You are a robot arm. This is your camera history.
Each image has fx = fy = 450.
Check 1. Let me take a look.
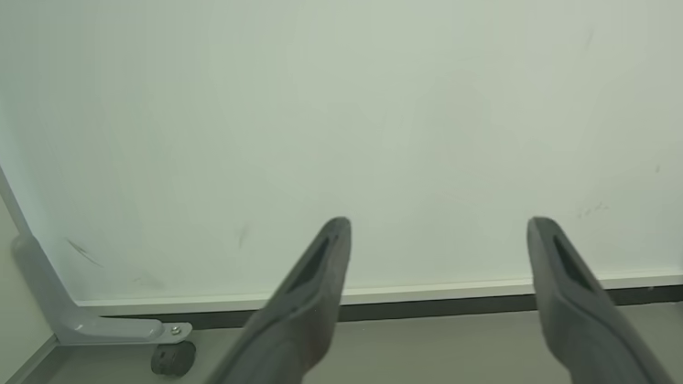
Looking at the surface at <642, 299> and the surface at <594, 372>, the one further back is the surface at <642, 299>.
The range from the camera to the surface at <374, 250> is 0.75 m.
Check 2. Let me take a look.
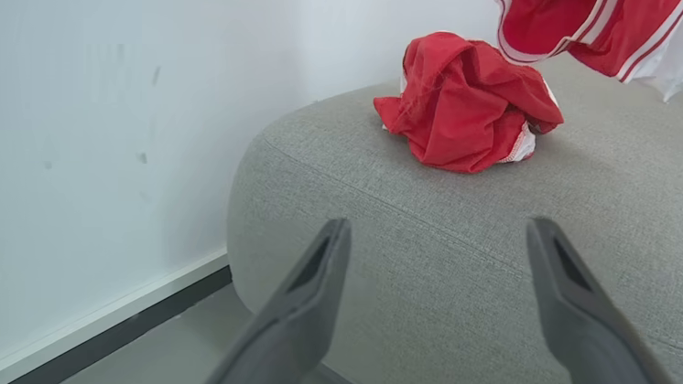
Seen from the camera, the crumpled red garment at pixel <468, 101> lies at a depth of 0.39 m.
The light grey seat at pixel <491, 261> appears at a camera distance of 0.36 m.
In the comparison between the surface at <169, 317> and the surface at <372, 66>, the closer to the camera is the surface at <169, 317>.
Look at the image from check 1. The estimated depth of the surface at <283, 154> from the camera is 0.69 m.
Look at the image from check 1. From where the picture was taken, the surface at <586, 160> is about 0.64 m away.
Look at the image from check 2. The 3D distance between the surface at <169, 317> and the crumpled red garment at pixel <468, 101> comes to 0.54 m.
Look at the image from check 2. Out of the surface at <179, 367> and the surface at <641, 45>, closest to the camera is the surface at <641, 45>.
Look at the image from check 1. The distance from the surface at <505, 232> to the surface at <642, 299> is 0.32 m.
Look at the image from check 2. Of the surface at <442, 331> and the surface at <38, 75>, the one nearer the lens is the surface at <442, 331>.
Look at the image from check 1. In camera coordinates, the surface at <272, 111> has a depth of 0.67 m.
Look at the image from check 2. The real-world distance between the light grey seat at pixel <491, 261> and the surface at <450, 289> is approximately 0.04 m.
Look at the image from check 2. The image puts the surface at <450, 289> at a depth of 0.37 m.
